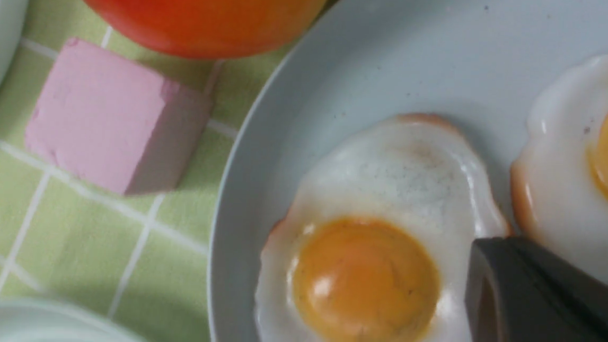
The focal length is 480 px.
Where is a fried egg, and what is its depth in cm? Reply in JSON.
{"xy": [380, 225], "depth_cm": 13.1}
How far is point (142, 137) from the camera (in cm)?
12.5
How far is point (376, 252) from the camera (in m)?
0.126
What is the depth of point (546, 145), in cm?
12.3
